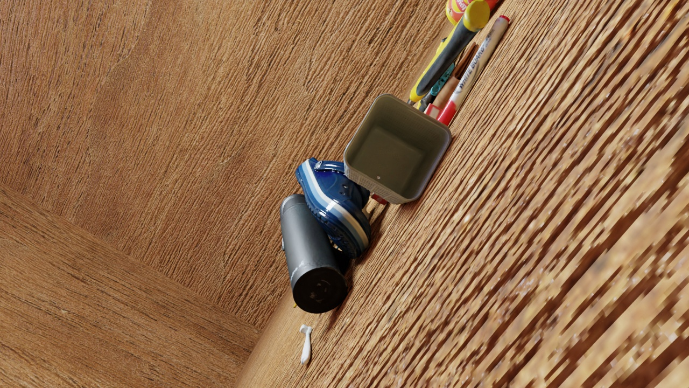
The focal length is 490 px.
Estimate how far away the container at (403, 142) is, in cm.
55.9
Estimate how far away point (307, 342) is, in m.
0.67
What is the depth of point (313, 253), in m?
0.68
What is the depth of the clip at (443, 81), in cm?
75.0
